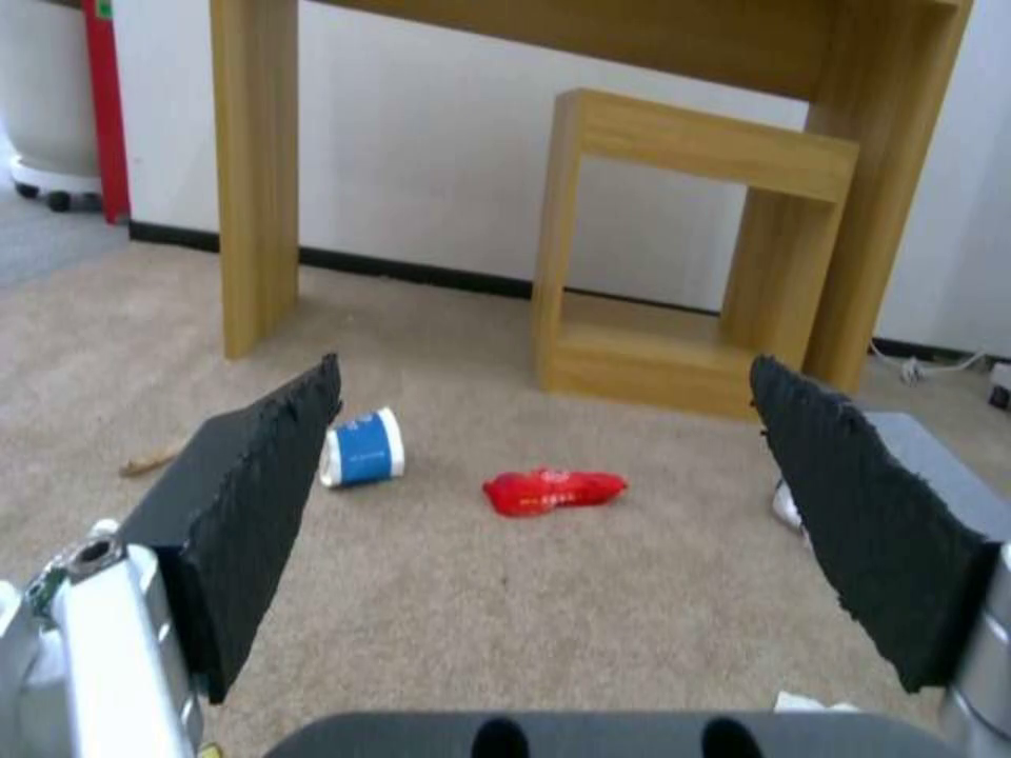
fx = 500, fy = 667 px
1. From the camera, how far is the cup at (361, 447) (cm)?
73.7 cm.
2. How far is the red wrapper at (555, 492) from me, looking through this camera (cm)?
76.5 cm.
